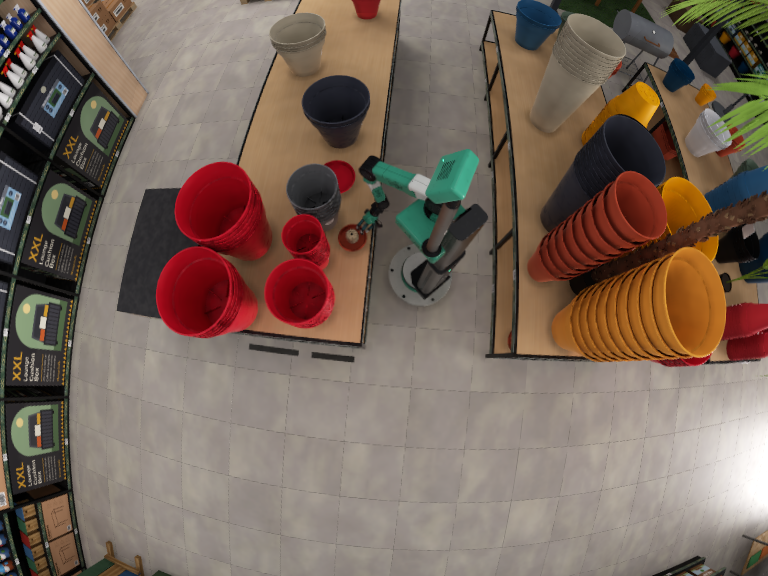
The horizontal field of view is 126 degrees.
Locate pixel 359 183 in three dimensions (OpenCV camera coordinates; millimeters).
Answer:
(-156, -667, 2164)

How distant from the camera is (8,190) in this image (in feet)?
5.086

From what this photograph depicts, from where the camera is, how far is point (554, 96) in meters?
1.881

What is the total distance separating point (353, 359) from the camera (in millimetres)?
2518

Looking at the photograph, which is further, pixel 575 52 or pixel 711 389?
pixel 711 389

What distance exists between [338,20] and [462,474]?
397.5 cm

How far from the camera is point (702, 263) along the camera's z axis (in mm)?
1007

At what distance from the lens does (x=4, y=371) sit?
5.163 feet

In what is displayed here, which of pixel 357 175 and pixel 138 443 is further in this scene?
pixel 138 443

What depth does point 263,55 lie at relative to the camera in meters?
3.129

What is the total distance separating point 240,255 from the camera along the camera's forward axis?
1848 millimetres

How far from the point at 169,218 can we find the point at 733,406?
571.0 cm

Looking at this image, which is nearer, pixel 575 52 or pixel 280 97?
pixel 575 52

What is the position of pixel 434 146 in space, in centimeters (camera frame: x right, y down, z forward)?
(44.4, -124.3, 288.5)

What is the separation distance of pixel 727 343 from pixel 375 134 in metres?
3.417

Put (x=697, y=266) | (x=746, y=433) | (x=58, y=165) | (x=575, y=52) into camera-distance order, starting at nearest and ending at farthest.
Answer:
(x=697, y=266)
(x=575, y=52)
(x=58, y=165)
(x=746, y=433)

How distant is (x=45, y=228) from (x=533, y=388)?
439.0 centimetres

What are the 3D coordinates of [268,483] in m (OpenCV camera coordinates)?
(-0.891, 1.509, 2.312)

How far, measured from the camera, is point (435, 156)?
9.395 ft

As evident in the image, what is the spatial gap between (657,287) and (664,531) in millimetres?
3383

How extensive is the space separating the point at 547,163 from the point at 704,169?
205.0 centimetres

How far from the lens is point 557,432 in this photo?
95.00 inches

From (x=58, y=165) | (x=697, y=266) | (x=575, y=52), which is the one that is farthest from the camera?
(x=58, y=165)
